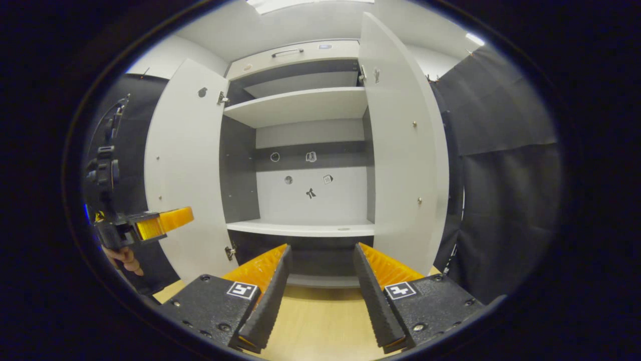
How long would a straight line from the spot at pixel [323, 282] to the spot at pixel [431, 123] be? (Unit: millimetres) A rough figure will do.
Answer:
410 mm
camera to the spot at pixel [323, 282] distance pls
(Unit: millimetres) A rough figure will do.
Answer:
329 mm
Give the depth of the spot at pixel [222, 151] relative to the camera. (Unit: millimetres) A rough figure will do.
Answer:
362 mm
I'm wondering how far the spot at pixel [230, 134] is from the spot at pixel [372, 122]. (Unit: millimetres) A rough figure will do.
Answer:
379 mm
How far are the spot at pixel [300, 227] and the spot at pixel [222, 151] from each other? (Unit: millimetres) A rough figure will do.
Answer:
307 mm
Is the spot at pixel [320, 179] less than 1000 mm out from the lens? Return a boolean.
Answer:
true
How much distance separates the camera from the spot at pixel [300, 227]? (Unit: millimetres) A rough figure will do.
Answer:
371 mm
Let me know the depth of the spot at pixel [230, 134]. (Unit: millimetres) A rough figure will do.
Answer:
389 mm
